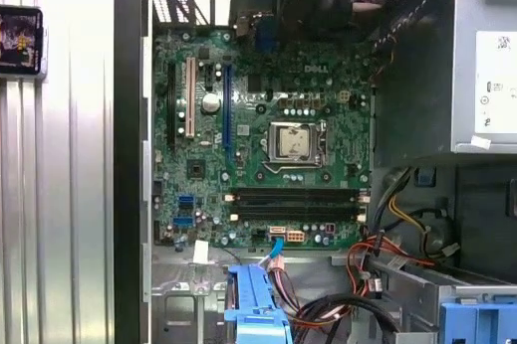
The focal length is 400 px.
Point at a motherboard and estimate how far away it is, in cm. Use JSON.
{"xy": [262, 131], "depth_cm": 44.1}
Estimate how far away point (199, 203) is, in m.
0.44
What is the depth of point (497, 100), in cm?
30.4
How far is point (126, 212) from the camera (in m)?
0.29
